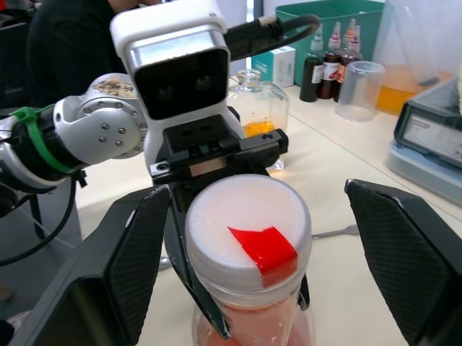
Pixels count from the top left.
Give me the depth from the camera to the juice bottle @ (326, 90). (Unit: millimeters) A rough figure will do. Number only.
570
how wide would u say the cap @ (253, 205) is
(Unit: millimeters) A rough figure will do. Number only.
39
